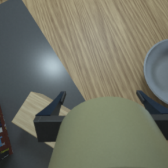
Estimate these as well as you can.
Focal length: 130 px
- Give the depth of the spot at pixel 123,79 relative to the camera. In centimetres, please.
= 24.6
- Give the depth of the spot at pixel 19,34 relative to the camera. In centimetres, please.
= 27.8
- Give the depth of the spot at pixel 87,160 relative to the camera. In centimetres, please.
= 4.7
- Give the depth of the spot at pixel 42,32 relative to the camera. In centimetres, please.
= 27.5
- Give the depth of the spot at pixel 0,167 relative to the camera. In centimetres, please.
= 23.9
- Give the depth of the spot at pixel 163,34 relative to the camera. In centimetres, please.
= 25.3
